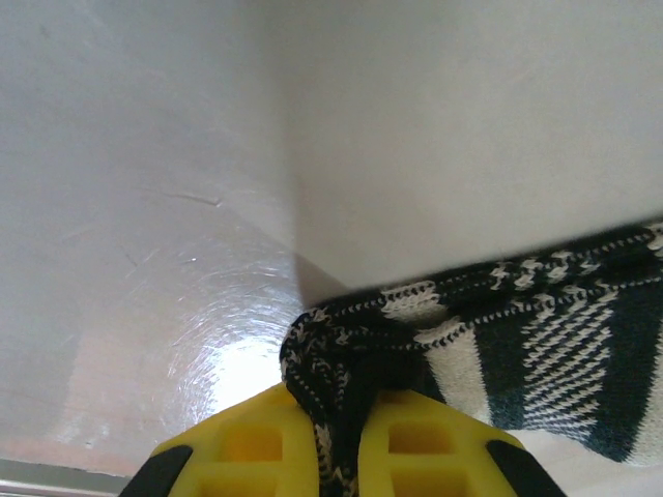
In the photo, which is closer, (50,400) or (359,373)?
(359,373)

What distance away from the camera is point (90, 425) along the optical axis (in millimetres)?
119

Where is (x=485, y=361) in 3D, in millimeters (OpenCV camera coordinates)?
(32, 24, 84)

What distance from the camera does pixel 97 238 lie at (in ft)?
0.206

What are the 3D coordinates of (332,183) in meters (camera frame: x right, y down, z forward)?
(0.000, -0.009, 0.059)

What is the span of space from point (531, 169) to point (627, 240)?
1.04 inches

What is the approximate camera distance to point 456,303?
2.99 inches

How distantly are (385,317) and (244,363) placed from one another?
4.0cm

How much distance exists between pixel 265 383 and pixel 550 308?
0.231 ft

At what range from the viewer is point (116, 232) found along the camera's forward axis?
2.45 inches

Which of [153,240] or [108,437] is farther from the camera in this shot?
[108,437]

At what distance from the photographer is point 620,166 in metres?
0.060

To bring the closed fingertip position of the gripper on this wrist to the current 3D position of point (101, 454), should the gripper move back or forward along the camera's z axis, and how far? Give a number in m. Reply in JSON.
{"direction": "forward", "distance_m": 0.046}

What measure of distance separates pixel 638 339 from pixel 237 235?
0.268 feet

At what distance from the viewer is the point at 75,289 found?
0.072m

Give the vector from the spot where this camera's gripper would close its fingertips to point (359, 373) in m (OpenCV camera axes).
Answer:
(0.004, -0.011, -0.016)

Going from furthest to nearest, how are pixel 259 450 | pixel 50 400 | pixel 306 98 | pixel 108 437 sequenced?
pixel 108 437 → pixel 50 400 → pixel 259 450 → pixel 306 98

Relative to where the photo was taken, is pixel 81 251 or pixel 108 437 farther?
pixel 108 437

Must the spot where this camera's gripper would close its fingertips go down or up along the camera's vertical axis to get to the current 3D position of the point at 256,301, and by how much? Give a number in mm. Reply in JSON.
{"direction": "up", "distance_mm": 24}

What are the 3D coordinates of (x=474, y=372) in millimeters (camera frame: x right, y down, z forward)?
(30, 26, 86)

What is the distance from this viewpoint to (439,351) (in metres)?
0.081

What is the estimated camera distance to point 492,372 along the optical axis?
0.285 feet

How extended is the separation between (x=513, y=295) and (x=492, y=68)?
0.044m

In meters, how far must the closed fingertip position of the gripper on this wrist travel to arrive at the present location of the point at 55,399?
0.074

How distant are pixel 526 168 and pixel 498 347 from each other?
0.127 ft

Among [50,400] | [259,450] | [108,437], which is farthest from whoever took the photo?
[108,437]

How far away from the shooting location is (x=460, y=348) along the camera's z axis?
0.081m
